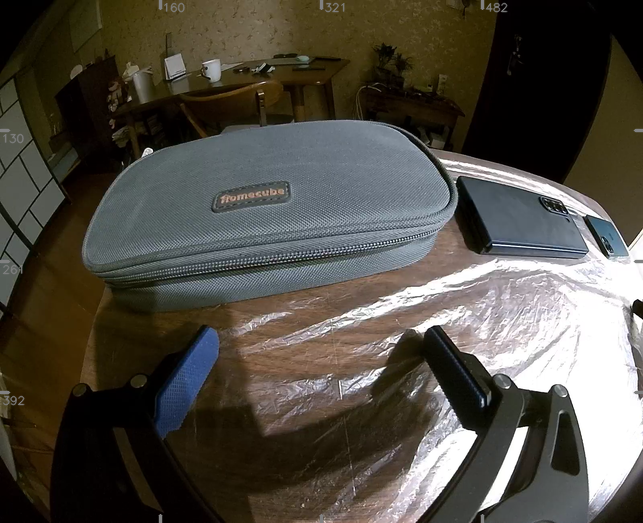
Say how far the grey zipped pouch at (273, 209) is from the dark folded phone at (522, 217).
0.185 m

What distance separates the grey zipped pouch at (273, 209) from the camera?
0.100 m

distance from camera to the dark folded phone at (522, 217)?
0.143 m

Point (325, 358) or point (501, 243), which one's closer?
point (325, 358)

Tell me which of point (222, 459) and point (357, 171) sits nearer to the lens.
point (222, 459)

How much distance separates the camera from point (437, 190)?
0.112 m

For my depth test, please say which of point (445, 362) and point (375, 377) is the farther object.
point (375, 377)

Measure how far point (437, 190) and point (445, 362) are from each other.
0.083 m

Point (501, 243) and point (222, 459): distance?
0.197 m

